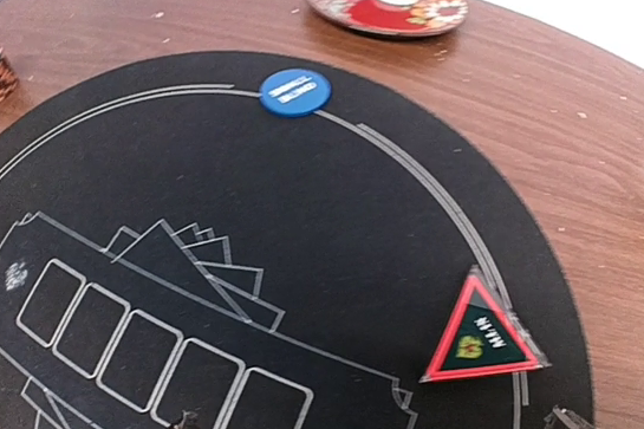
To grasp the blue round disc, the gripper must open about 4.9 cm.
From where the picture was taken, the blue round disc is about 26.8 cm away.
